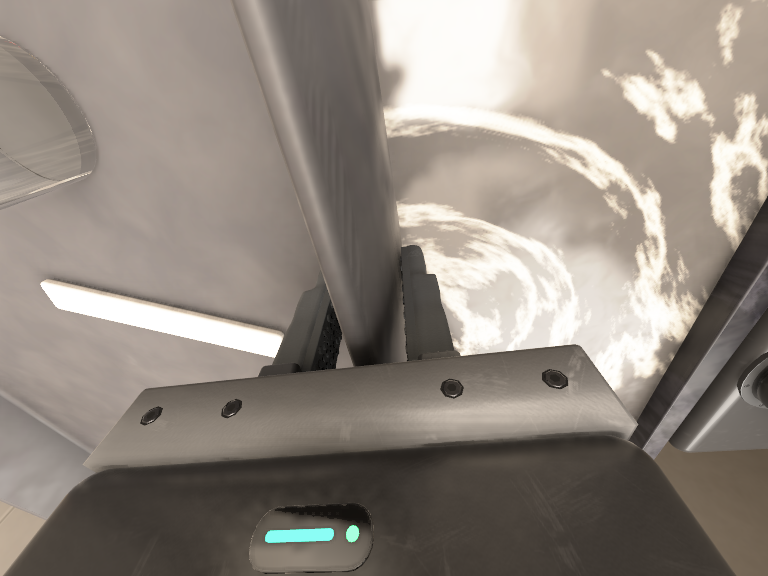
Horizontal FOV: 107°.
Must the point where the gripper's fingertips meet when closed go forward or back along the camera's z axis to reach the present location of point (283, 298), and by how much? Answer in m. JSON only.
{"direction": "forward", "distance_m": 0.034}

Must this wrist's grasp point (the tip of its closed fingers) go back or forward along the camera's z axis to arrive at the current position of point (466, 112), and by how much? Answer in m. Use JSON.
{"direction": "forward", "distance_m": 0.025}

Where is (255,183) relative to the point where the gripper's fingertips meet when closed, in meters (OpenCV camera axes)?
(-0.059, -0.041, -0.010)

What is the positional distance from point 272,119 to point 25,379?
1.605 ft

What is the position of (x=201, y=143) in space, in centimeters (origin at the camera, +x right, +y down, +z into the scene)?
(-8.6, -6.8, 13.6)

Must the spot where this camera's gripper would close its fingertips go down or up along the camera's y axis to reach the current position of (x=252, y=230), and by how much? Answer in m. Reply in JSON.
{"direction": "up", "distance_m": 0.021}

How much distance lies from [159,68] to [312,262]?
4.10 inches

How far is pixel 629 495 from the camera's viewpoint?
0.04 meters

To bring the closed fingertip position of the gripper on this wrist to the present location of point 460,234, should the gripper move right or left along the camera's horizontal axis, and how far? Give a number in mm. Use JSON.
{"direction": "right", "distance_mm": 65}

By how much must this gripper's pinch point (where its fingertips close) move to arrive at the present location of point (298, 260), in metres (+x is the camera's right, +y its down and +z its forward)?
(-0.045, -0.005, 0.014)

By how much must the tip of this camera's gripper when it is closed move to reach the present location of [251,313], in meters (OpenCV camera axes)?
(-0.088, 0.029, 0.047)

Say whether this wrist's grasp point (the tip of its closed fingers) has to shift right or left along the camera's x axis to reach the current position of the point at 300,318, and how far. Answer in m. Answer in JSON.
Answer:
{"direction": "left", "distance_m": 0.027}

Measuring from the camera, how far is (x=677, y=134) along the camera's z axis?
182 millimetres

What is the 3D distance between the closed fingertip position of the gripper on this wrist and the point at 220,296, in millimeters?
115

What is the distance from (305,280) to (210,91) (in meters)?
0.10

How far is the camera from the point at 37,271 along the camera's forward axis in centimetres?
21.0

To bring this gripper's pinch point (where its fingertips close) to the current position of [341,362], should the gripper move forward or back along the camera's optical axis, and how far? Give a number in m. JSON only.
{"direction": "forward", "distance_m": 0.064}

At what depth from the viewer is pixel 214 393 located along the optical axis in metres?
0.07

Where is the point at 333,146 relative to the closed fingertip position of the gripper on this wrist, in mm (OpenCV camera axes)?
(-6, -20, -91)

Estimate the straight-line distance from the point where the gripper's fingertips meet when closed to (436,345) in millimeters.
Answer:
75
